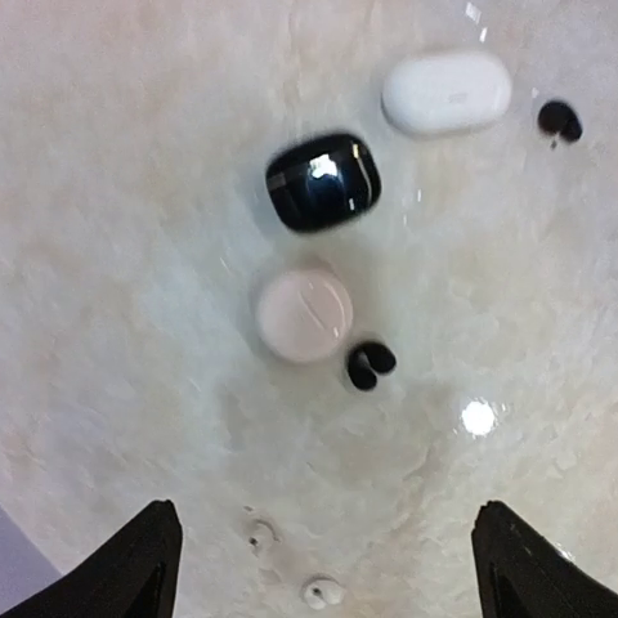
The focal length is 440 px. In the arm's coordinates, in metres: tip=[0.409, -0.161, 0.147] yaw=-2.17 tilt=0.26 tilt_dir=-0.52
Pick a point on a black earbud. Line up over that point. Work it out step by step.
Black earbud: at (370, 359)
Going straight down, the gripper lands at: (332, 353)
Offset right in the picture ≈ 0.020 m
Offset up in the picture ≈ -0.001 m
Picture right, in the arm's axes = (cos(yaw), sin(yaw)) = (cos(-2.17), sin(-2.17)) = (-0.564, -0.826)
Picture up, in the arm's axes = (-sin(yaw), cos(yaw)) = (0.826, -0.564)
Move = offset right × picture right + offset up × picture up = 0.020 × (-0.564, -0.826) + (-0.001) × (0.826, -0.564) = (-0.012, -0.016) m
Goal = tip + move = (0.409, -0.161) + (-0.012, -0.016) = (0.397, -0.177) m
Distance to move = √((-0.012)² + (-0.016)²) = 0.02000 m
Lined up before moving (within 0.02 m)? 0.02000 ≥ 0.02, so no
